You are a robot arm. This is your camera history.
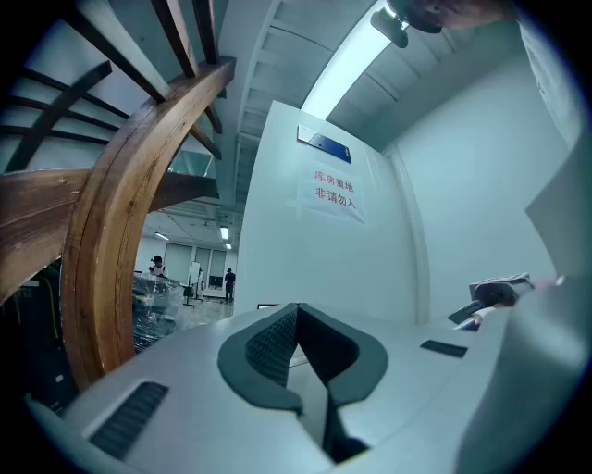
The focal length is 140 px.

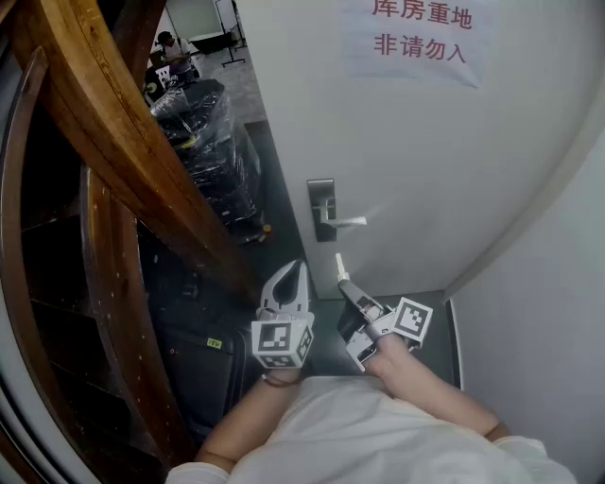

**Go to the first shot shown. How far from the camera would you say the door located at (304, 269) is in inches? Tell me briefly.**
About 15.4 in from the camera.

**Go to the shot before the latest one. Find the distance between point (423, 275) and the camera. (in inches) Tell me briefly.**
I'd estimate 23.8 in.

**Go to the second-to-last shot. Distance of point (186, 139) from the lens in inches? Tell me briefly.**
The camera is 78.1 in from point (186, 139).

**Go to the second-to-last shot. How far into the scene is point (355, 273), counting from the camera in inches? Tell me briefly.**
Depth: 18.1 in.

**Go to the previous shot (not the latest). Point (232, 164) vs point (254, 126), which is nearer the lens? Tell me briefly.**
Closer: point (254, 126)

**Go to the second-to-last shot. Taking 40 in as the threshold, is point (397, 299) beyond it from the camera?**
no

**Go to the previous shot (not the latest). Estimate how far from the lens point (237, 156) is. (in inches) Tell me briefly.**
Looks like 51.3 in.

